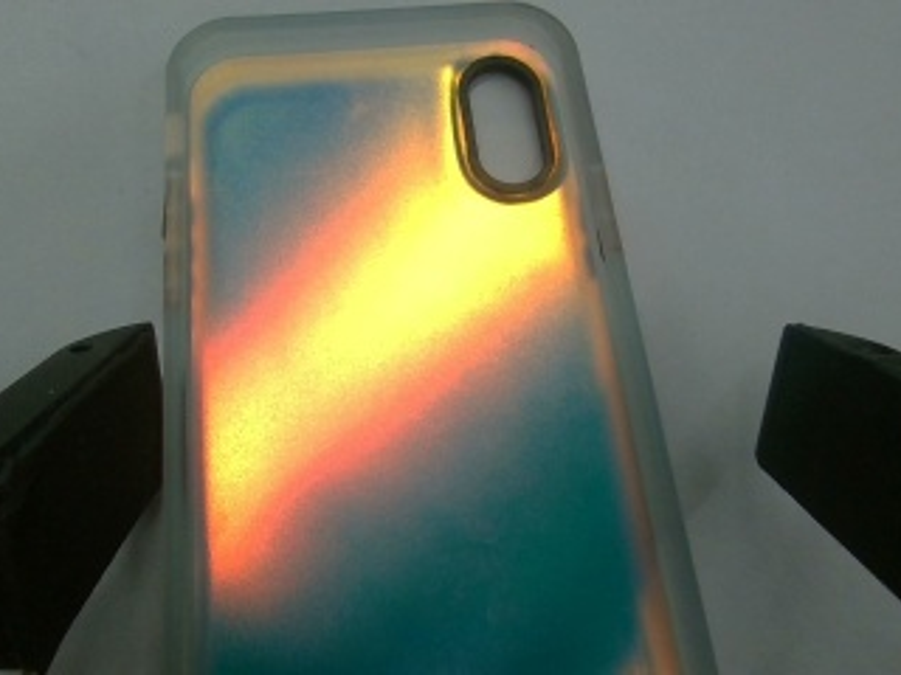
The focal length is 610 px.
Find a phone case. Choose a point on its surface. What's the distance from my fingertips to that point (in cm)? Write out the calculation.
Where the fingertips would meet: pixel (451, 348), depth ≈ 11.2 cm
Phone case: pixel (429, 527), depth ≈ 9.7 cm
Ahead = object depth - fingertip depth = 9.7 - 11.2 = -1.5 cm
Right of the fingertips ≈ -0.5 cm
Down from the fingertips ≈ 2.8 cm
Straight-line distance = √(ahead² + right² + down²) = √((-1.5)² + (-0.5)² + 2.8²) = 3.2 cm
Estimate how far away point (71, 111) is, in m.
0.12
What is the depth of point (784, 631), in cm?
9.5
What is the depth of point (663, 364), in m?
0.11
